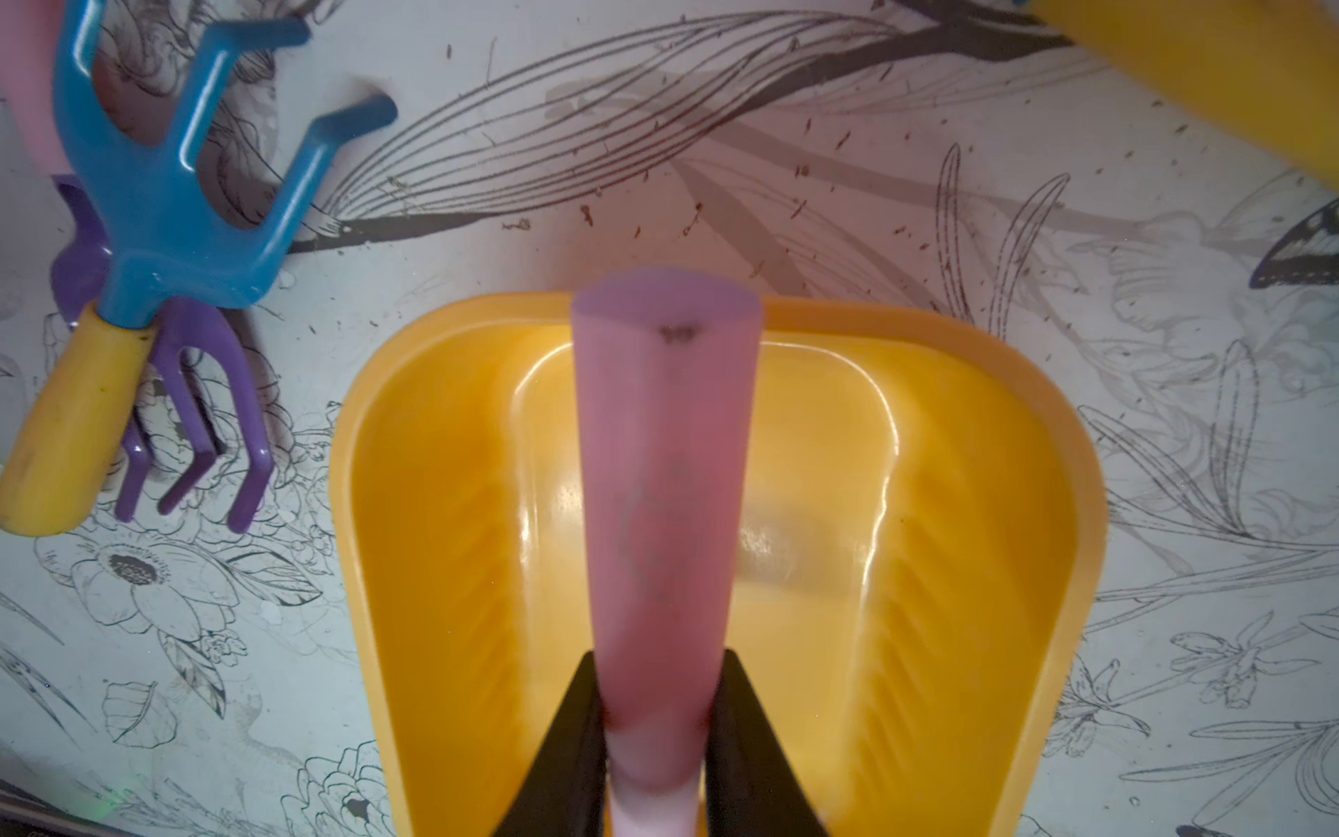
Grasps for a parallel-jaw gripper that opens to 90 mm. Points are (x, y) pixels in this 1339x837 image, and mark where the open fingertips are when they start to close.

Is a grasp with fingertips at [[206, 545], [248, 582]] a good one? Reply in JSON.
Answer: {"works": false, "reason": "misses"}

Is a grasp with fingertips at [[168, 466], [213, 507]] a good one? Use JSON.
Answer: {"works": true}

